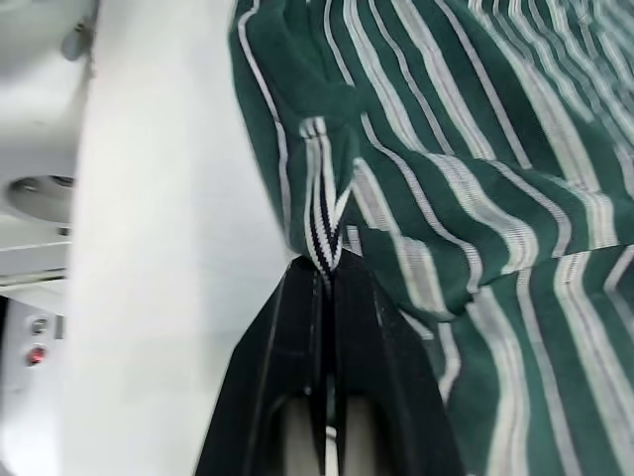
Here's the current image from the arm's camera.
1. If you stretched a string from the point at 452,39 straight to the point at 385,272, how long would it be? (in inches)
Roughly 6.0 inches.
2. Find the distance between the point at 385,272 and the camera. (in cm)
About 11.6 centimetres from the camera.
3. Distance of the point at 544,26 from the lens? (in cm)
19.8 centimetres, roughly.
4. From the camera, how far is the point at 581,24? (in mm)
206 millimetres.
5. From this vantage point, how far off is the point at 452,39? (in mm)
It's about 173 millimetres away.
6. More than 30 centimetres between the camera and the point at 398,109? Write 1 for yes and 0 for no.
0
